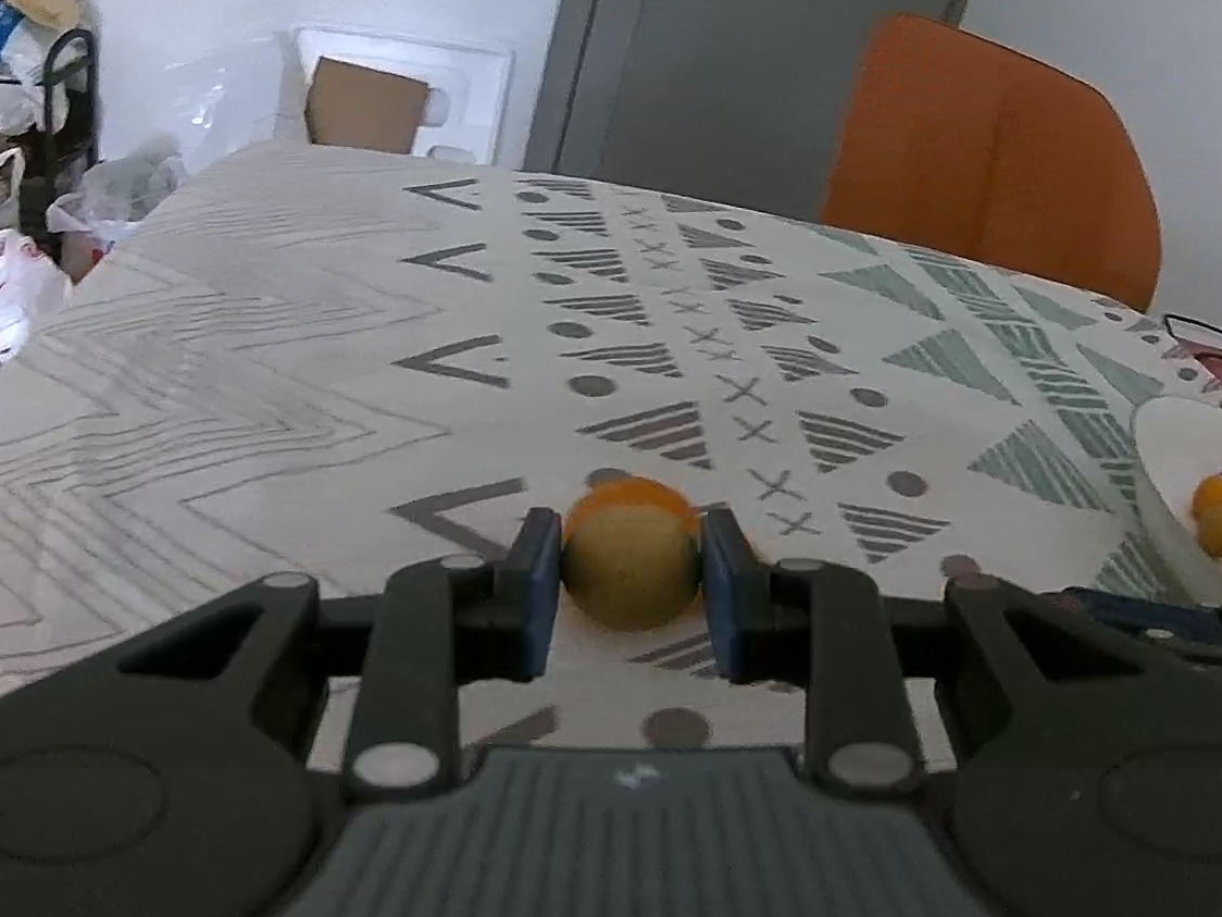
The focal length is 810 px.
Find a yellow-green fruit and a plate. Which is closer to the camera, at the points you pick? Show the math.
Yellow-green fruit: at (633, 555), depth ≈ 13.4 cm
Plate: at (1183, 437), depth ≈ 36.2 cm
Compare the depths: 13.4 < 36.2
Closer: yellow-green fruit
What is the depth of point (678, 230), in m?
0.477
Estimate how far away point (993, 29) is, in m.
1.554
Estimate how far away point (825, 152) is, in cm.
180.3
